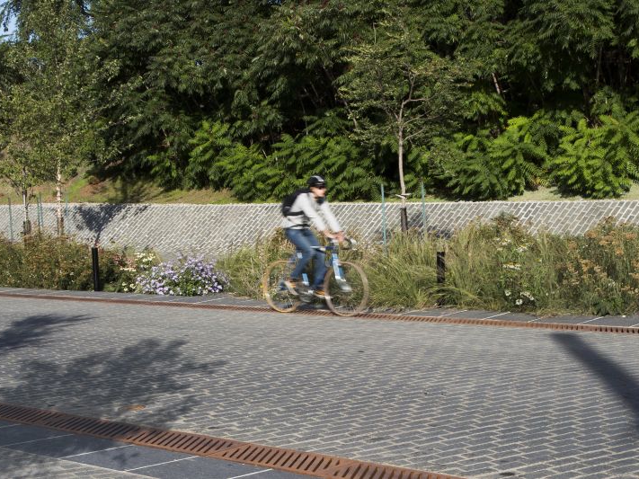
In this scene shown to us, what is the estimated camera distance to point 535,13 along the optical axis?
24324 millimetres

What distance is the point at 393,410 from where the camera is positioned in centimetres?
654

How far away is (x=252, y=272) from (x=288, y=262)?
2.08 meters

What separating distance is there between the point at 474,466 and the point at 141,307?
10106mm

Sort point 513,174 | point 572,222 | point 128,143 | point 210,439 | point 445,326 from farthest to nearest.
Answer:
1. point 128,143
2. point 513,174
3. point 572,222
4. point 445,326
5. point 210,439

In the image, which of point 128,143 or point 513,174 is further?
point 128,143

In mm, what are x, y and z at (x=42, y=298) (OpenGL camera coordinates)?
(-5373, -1151, -16532)

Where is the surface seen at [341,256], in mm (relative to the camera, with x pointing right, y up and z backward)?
(365, -289, -14365)

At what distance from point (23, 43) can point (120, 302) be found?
15.0 m

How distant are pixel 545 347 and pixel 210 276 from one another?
7874 mm

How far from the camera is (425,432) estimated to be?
5.86 metres

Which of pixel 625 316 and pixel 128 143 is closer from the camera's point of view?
pixel 625 316

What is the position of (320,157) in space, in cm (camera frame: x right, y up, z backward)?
(3, 277, -2881)

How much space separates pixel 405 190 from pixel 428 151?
2.27 meters

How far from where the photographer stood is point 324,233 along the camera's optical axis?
12070 millimetres

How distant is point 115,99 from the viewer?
30668 mm

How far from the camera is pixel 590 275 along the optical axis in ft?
38.1

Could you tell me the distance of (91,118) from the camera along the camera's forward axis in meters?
27.7

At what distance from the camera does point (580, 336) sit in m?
9.82

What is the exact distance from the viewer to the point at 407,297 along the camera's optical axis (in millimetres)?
12875

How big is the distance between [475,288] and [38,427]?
7.51 m

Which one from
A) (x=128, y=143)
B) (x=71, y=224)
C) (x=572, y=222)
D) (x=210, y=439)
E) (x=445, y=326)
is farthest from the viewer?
(x=128, y=143)

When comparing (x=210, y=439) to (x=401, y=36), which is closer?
(x=210, y=439)
